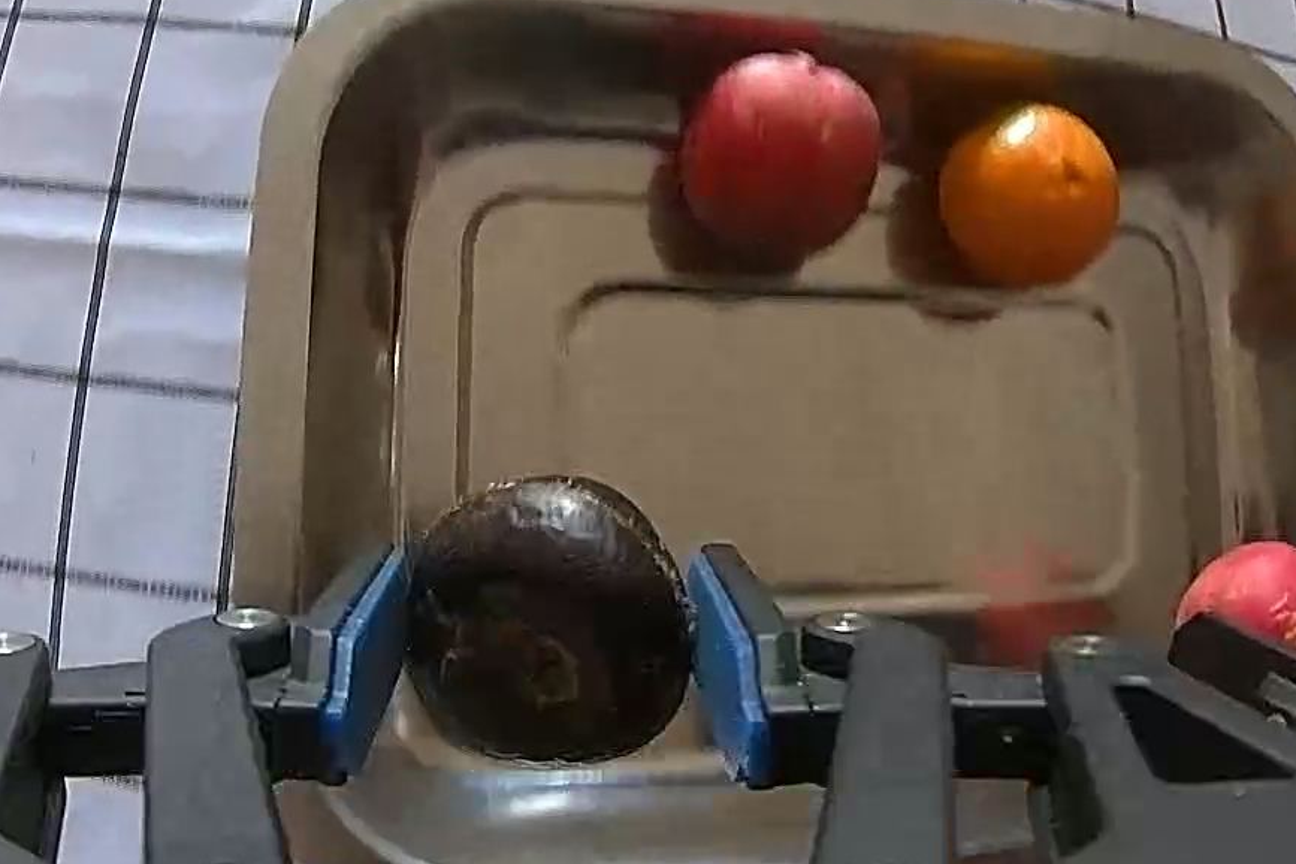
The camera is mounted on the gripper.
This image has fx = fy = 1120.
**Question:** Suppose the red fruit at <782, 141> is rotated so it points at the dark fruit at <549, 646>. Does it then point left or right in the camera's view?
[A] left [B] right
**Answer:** [A] left

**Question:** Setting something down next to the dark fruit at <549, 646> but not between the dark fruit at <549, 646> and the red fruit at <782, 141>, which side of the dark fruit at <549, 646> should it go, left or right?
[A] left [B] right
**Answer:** [A] left

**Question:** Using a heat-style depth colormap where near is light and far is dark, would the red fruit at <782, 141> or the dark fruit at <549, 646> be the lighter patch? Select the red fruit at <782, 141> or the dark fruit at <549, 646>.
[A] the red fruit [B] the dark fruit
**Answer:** [B] the dark fruit

